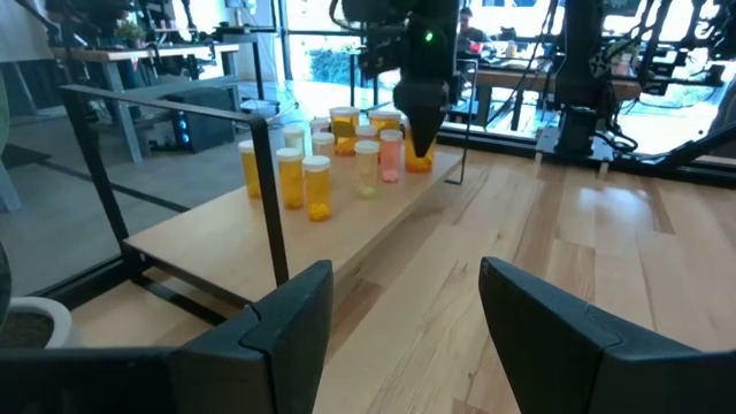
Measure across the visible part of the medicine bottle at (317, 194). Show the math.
Real size ≈ 6.6 cm
Edges: (317, 155), (317, 221)
Size in the image = 221 - 155 = 66 px
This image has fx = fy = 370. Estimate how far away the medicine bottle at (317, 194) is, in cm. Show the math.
Distance = focal length × real size / size in the image = 370 × 6.6 / 66 = 37.0 cm
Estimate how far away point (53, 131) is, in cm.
374.9
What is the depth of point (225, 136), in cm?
356.3
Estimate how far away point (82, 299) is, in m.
0.326
